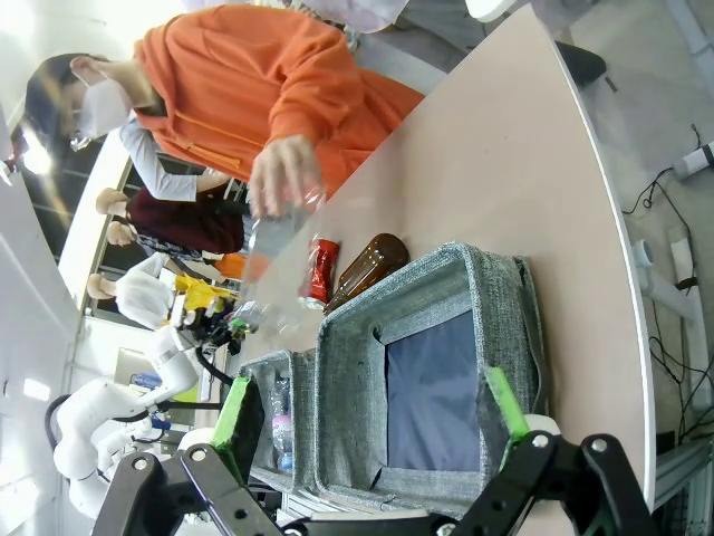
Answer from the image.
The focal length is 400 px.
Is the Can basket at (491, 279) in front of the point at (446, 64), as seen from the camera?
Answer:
Yes
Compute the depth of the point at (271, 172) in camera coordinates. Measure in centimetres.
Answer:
About 48.9 centimetres
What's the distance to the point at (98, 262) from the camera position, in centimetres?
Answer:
About 538.5 centimetres
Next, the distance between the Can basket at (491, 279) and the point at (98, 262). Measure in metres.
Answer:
About 6.556 metres
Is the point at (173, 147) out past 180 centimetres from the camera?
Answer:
No
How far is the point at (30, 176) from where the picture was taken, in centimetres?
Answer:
About 393.2 centimetres
